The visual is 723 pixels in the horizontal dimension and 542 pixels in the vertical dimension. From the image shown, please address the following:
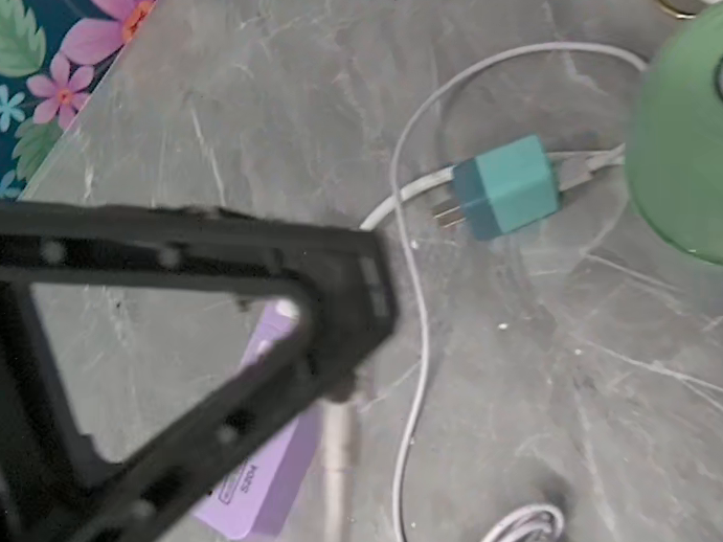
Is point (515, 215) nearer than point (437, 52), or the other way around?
point (515, 215)

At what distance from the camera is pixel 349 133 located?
45.0 centimetres

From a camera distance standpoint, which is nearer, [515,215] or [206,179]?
[515,215]

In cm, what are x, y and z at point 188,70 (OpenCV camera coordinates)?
(-12.8, -13.6, 52.7)

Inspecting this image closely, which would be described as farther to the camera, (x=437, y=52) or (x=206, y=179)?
(x=206, y=179)

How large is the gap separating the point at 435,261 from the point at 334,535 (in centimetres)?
14.9

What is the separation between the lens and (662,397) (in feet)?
1.078

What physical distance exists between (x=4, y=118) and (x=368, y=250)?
22.95 inches

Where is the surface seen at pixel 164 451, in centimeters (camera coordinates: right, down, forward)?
(-3.0, 2.6, 10.3)

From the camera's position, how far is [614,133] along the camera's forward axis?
15.14 inches

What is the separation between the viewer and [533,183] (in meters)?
0.351

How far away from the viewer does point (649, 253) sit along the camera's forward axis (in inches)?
13.97

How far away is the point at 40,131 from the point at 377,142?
34.6cm

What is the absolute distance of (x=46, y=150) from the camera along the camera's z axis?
0.630m

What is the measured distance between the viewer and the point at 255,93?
49.1 centimetres

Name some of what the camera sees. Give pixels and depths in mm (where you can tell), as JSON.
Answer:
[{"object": "white cable", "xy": [336, 470]}, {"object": "teal adapter", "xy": [504, 185], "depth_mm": 351}]

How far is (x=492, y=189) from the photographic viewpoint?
1.157 ft

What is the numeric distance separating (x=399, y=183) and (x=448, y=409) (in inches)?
5.18
